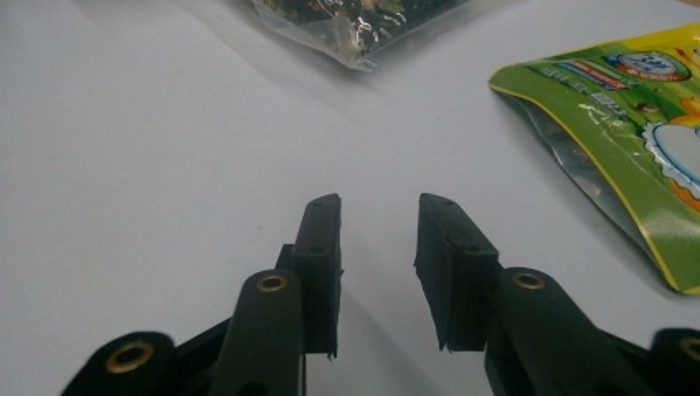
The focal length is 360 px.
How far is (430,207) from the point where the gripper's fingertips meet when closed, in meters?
0.023

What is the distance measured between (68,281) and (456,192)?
0.550 ft

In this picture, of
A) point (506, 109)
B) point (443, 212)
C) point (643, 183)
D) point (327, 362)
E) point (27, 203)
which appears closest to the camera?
point (443, 212)

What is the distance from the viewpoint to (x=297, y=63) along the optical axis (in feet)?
0.763

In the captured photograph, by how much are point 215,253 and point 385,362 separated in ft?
0.263

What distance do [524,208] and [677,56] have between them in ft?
0.469

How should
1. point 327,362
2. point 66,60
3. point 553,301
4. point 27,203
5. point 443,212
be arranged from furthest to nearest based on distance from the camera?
point 66,60
point 27,203
point 327,362
point 443,212
point 553,301

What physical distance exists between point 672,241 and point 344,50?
0.585 feet

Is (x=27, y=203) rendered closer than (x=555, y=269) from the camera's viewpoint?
No

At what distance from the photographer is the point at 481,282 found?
72mm

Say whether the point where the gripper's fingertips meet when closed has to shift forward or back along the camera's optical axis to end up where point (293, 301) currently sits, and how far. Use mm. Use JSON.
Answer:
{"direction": "back", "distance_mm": 48}

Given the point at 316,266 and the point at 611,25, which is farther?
the point at 611,25

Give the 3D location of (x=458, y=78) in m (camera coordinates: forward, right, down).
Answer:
(0.221, 0.067, -0.074)

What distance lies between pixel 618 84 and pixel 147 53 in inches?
11.09

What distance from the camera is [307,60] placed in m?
0.234

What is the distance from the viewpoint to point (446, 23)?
26.2 cm

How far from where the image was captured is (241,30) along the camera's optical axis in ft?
0.844

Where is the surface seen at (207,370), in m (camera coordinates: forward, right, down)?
(0.062, -0.025, 0.030)

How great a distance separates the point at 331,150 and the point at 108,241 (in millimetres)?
108

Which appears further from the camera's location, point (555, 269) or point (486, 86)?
point (486, 86)

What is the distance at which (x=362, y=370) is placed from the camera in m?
0.122

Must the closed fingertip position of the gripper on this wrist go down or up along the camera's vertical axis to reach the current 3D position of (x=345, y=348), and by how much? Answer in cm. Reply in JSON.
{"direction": "down", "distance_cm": 4.7}

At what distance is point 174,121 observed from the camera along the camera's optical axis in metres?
0.199

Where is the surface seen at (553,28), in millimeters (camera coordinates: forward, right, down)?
(256, 147, -122)

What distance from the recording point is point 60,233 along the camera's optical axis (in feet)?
0.510

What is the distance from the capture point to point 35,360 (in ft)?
0.407

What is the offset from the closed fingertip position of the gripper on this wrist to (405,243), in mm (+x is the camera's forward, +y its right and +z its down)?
(39, 15, 13)
